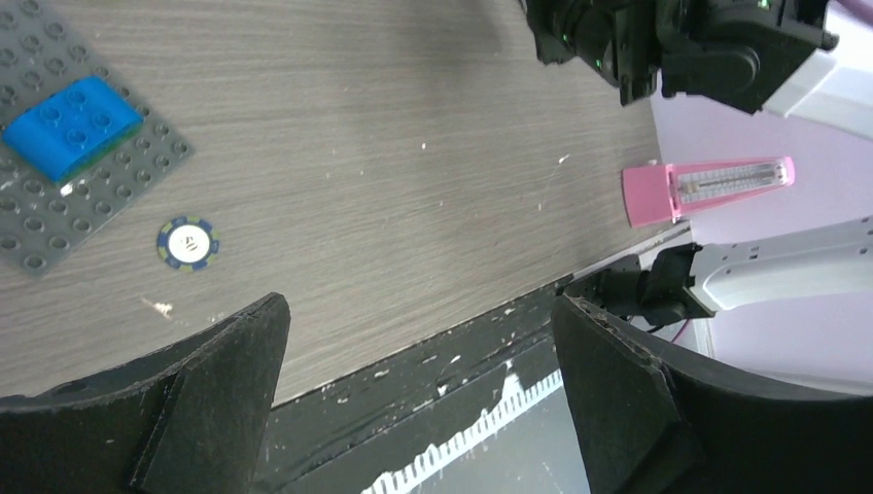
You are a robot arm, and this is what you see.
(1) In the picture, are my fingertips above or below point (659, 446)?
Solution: above
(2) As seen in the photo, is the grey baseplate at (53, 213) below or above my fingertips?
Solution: above
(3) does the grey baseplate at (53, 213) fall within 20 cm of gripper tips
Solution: no
